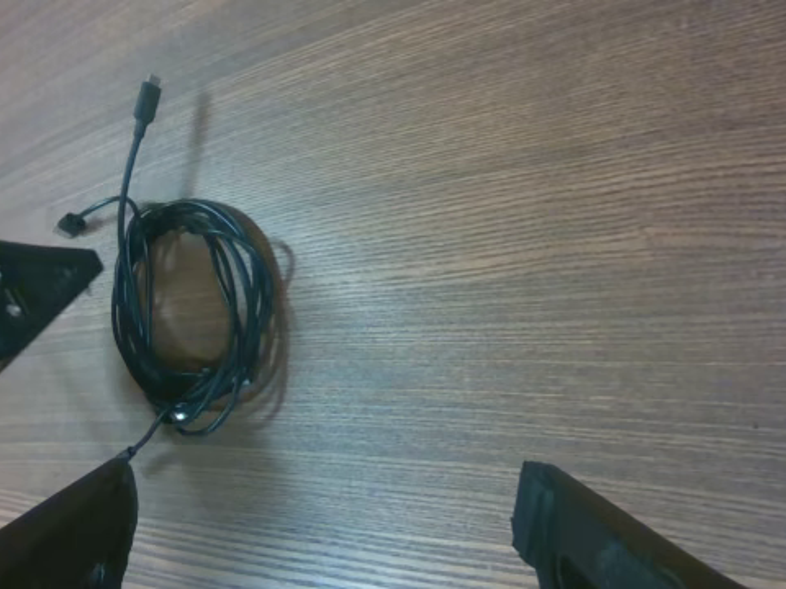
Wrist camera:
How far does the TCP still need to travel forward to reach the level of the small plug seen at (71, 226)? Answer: 299 mm more.
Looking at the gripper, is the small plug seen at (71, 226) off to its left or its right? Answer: Left, I think.
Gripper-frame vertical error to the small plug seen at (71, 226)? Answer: Go 45 mm down.
